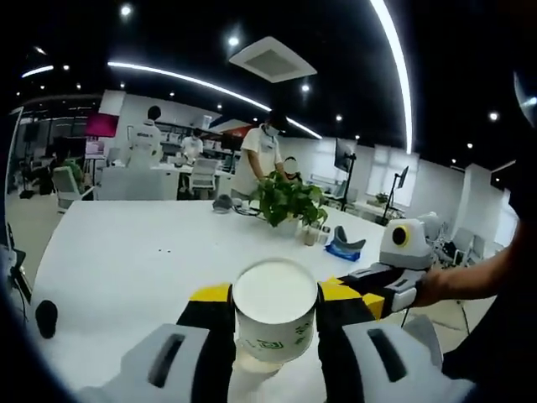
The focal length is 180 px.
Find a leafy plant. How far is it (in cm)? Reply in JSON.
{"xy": [284, 199], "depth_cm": 79.5}
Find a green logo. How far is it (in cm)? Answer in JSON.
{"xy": [265, 344], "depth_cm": 8.5}
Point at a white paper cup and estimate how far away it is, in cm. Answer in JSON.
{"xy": [274, 293], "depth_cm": 9.1}
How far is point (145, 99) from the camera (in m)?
3.50
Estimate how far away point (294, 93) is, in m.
3.65
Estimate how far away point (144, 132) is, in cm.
172.3
